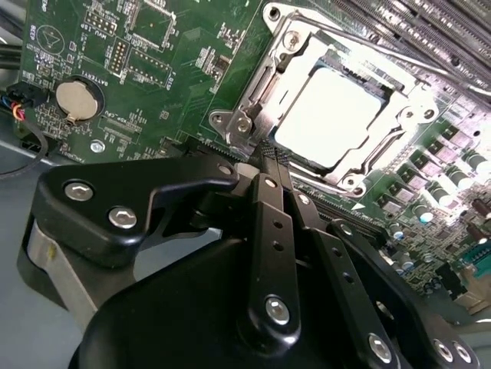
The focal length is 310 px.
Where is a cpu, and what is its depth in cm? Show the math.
Position in the image: (329, 116)
Edges: (306, 158), (354, 83)
Span in pixels = √((354 - 306)² + (158 - 83)²) = 89 px
Actual span ≈ 4.3 cm
Distance = focal length × actual span / span in pixels = 310 × 4.3 / 89 = 15.0 cm
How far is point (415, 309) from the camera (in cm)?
8.6
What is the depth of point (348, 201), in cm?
18.8
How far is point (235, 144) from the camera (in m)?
0.16
